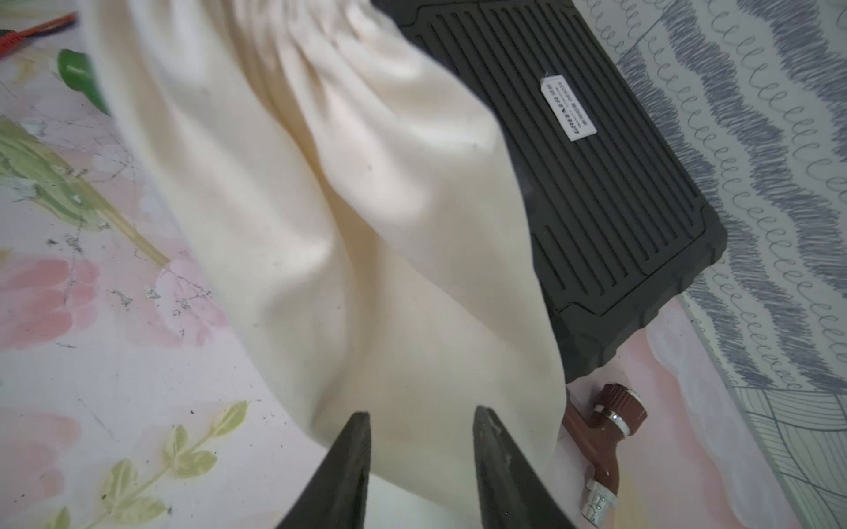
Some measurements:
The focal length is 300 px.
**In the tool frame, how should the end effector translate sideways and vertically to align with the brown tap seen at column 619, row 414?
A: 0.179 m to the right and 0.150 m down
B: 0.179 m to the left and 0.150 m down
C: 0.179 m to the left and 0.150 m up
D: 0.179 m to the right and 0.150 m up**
A

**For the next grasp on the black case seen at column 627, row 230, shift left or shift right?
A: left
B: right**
B

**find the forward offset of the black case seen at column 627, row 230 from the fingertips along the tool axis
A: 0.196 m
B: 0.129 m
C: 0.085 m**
A

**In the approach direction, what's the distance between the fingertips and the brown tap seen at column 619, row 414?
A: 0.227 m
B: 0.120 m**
B

